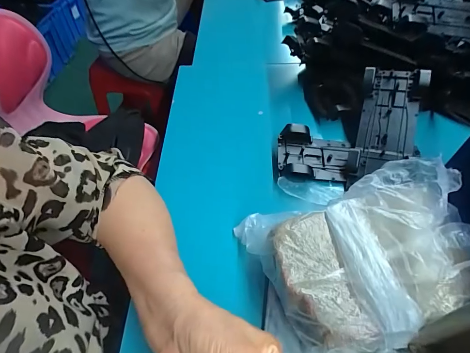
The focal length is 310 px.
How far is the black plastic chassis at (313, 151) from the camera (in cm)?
40.3
